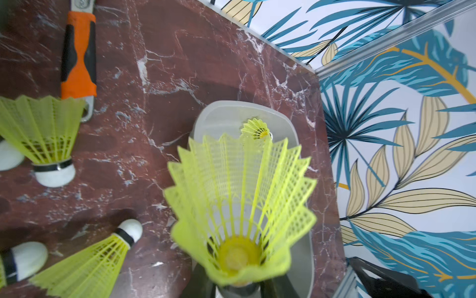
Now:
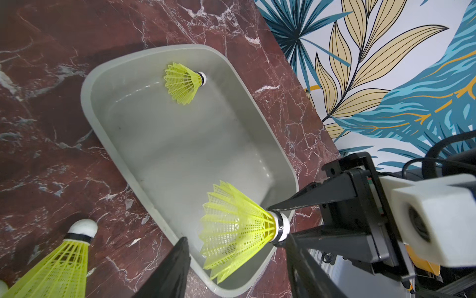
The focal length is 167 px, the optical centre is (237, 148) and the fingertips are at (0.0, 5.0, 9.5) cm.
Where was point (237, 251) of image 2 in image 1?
out of view
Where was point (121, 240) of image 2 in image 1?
[147, 256]
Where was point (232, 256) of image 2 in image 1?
out of view
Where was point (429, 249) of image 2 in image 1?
out of view
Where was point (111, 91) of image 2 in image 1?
[208, 118]
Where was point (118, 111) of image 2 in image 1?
[202, 133]
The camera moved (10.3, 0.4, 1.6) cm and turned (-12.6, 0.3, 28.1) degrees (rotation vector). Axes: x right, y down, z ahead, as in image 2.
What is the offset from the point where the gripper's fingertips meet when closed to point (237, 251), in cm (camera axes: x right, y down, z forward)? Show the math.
In image 1: out of view, so can't triangulate
Estimated depth ≈ 12.8 cm
Right of the camera ≈ 0.0 cm
Down from the camera ≈ 7.4 cm
From the fingertips = (right, down, depth) - fingertips = (0.0, 7.4, 12.8) - (0.0, 5.0, 9.5) = (0.0, 2.4, 3.3) cm
If I closed now, would that point be between the fingertips? no
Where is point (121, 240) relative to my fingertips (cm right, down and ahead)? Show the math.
In image 1: (147, 256)
Lens distortion: small
Corrected for the turn = (147, 256) rotated by (12.6, -0.3, -28.1) degrees = (203, 236)
Parallax in x = 203 - 121 = 82 px
Pixels from centre = 203 - 237 = -34 px
Depth = (focal length * move right - pixels from centre * move ahead) / parallax = (167 * 10.3 - (-34) * 1.6) / 82 = (1720.1 - (-54.4)) / 82 = 1774.5 / 82 = 21.6 cm
Right of the camera ≈ -15.1 cm
Down from the camera ≈ 11.2 cm
From the fingertips = (right, down, depth) - fingertips = (-15.1, 11.2, 21.6) - (0.0, 5.0, 9.5) = (-15.1, 6.2, 12.1) cm
If I closed now, would that point be between the fingertips? no
